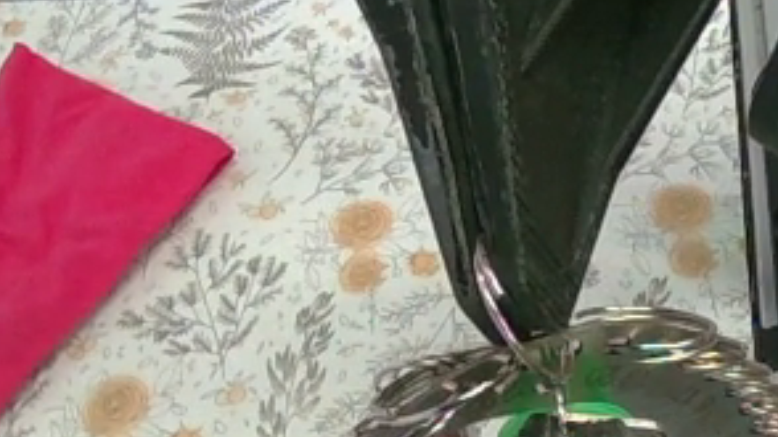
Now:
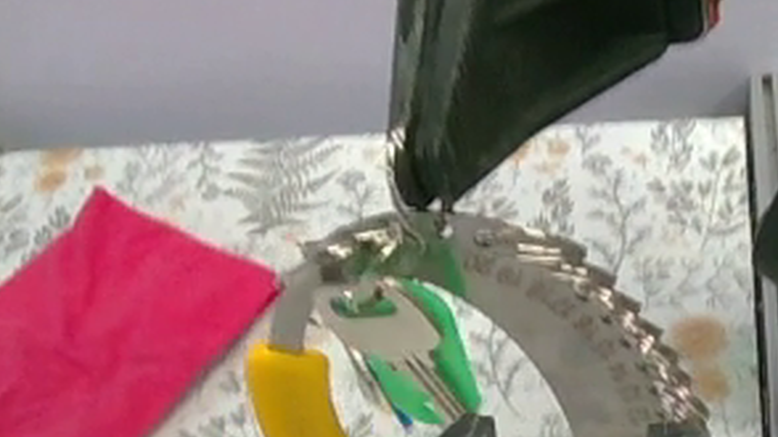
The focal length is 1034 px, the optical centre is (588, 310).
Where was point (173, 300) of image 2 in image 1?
[110, 169]
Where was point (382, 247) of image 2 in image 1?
moved
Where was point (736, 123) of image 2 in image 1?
out of view
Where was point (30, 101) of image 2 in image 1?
out of view
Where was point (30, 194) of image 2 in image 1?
out of view
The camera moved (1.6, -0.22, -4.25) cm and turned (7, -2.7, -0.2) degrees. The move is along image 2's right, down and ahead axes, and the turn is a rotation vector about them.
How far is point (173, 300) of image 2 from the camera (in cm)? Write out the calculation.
Match in image 1: (110, 169)
Lens distortion: small
Corrected for the turn = (110, 169) rotated by (-7, 2.7, 0.2) degrees = (172, 296)
Shift in y = 296 - 300 = -4 px, too small to triangulate
Estimated depth ≈ 74.3 cm
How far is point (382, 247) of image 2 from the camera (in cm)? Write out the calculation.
Match in image 1: it moved, so can't triangulate
Estimated depth ≈ 19.3 cm
